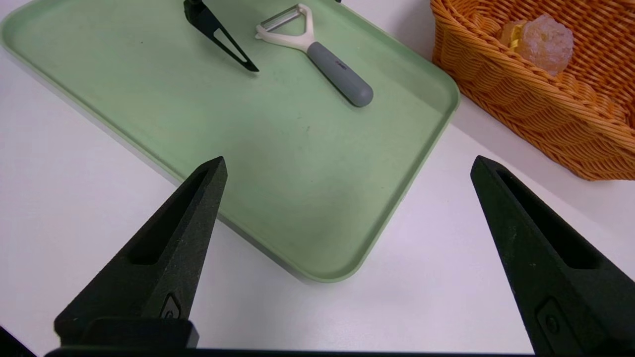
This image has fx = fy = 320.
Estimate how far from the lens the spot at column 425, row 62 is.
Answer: ~35.4 cm
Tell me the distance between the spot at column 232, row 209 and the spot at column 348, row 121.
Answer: ~14.0 cm
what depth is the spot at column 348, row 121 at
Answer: ~31.9 cm
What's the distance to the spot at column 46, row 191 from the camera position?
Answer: ~24.9 cm
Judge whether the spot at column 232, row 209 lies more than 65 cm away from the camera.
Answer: No
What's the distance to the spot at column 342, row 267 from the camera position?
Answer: ~26.3 cm
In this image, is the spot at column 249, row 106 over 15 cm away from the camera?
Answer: Yes
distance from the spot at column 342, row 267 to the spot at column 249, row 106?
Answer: ~17.1 cm
